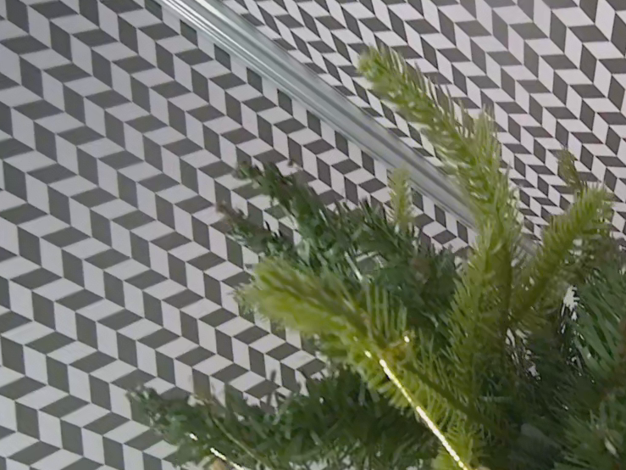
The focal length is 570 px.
Comparing how far the spot at pixel 119,405 and the spot at pixel 410,8 are from the camera, the nearer is the spot at pixel 410,8.
Comparing how far the spot at pixel 24,320 and the spot at pixel 478,33 are from the camera, the nearer is the spot at pixel 478,33.
Comparing how far the spot at pixel 174,25 and the spot at pixel 191,437 are from the camera, the nearer is the spot at pixel 191,437.
From the viewpoint of this photo, the spot at pixel 29,444 is 68.2 centimetres away.
The distance separating the spot at pixel 478,33 and the spot at pixel 119,405 is roughly 52.7 centimetres.
A straight line from the spot at pixel 410,8 to the spot at pixel 174,25 would be 30.5 centimetres long.
